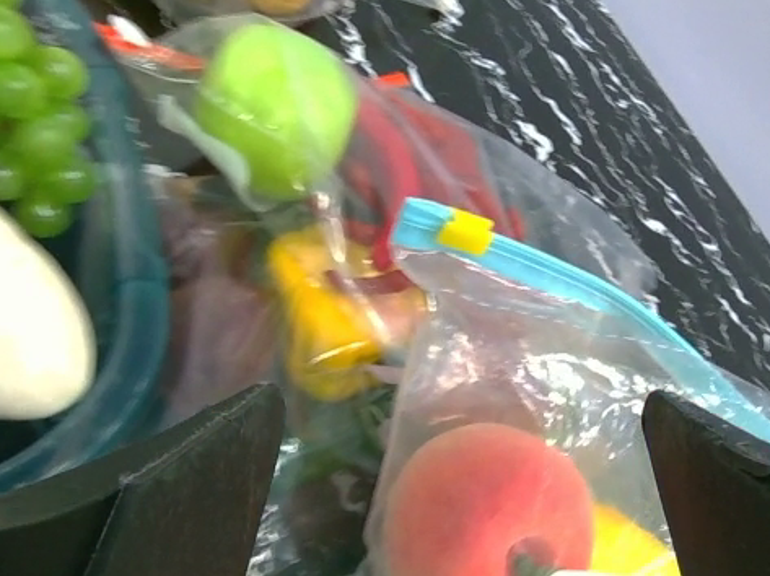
gripper tip distance to the peach located at (484, 526) ... 0.08 m
